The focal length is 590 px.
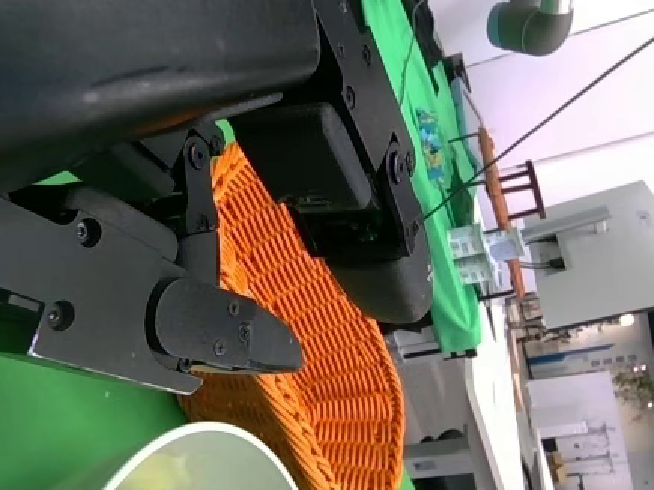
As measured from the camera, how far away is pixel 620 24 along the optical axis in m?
1.708

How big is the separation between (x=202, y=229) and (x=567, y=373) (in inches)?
216.97

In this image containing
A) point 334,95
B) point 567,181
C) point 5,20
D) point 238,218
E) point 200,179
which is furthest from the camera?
point 567,181

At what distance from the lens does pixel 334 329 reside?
0.507 meters

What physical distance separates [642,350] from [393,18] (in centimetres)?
489.1

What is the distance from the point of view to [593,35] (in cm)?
173.7

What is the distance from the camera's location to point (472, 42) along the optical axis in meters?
1.781

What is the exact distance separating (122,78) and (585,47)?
6.417 ft

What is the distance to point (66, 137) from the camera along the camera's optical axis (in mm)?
70

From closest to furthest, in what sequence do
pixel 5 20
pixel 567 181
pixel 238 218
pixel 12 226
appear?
pixel 5 20, pixel 12 226, pixel 238 218, pixel 567 181

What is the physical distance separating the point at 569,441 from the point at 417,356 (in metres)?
4.681

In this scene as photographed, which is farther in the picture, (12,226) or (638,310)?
(638,310)

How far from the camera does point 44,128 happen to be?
0.220 feet

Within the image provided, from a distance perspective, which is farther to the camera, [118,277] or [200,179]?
[200,179]

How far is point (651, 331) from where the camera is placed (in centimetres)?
487.4

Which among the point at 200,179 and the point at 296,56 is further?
the point at 200,179

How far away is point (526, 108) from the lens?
1.890 m

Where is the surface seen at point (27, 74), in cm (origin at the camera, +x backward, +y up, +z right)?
(-6.4, 1.8, -3.2)

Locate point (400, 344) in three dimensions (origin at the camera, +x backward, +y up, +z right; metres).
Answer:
(-1.090, -0.184, 0.135)

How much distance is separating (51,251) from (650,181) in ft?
7.397

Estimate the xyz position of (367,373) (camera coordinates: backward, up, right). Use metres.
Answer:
(-0.525, -0.114, 0.036)

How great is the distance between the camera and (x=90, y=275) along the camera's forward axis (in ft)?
0.336

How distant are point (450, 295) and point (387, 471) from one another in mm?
575
